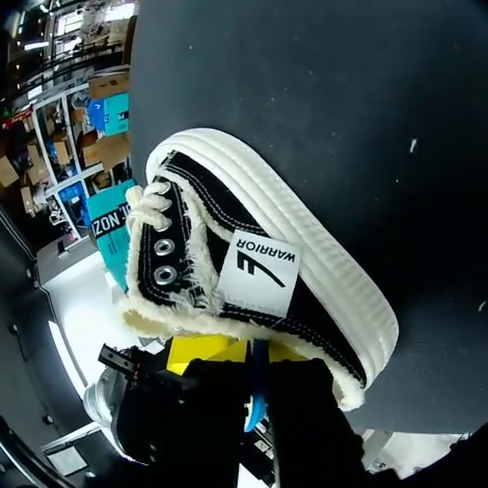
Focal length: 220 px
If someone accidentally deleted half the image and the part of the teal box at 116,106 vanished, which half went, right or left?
Left
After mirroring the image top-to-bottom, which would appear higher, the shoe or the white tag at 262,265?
The white tag
